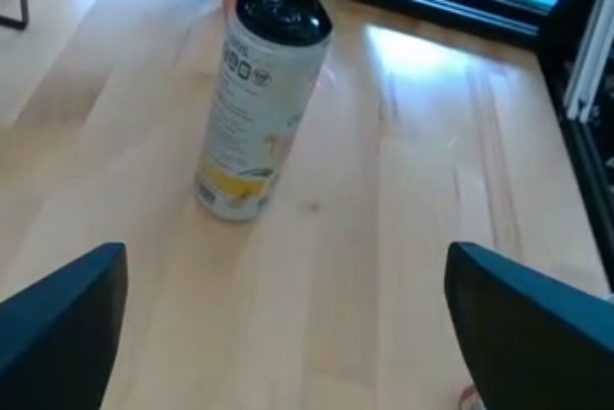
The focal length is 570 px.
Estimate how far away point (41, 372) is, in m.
0.070
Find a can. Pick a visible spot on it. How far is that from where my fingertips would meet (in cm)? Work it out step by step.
Where the fingertips would meet: pixel (281, 266), depth ~ 11.0 cm
Can: pixel (280, 27), depth ~ 29.6 cm
Ahead = object depth - fingertip depth = 29.6 - 11.0 = 18.6 cm
Right of the fingertips ~ 1.7 cm
Down from the fingertips ~ -9.2 cm
Straight-line distance = sqrt(ahead**2 + right**2 + down**2) = sqrt(18.6**2 + 1.7**2 + (-9.2)**2) = 20.8 cm
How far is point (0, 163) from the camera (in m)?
0.393
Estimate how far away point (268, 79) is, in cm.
30.3
